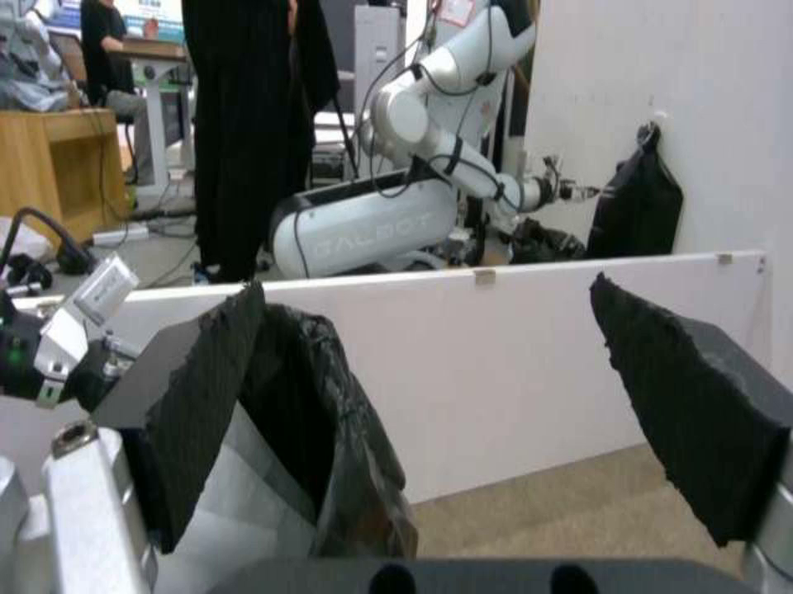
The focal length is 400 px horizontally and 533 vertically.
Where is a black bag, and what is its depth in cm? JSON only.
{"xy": [640, 205], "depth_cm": 138.7}
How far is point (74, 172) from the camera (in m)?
2.135
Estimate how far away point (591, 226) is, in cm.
158.0
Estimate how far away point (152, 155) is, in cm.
271.1
